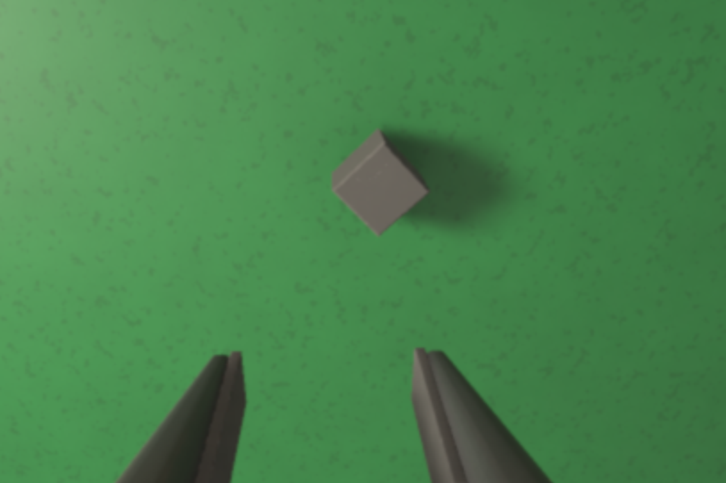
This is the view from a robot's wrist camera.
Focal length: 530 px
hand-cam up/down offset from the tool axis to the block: up: 8 millimetres
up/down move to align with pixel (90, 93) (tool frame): up: 39 millimetres
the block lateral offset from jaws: right: 22 millimetres
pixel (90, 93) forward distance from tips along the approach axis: 152 millimetres
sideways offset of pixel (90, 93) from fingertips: left: 102 millimetres
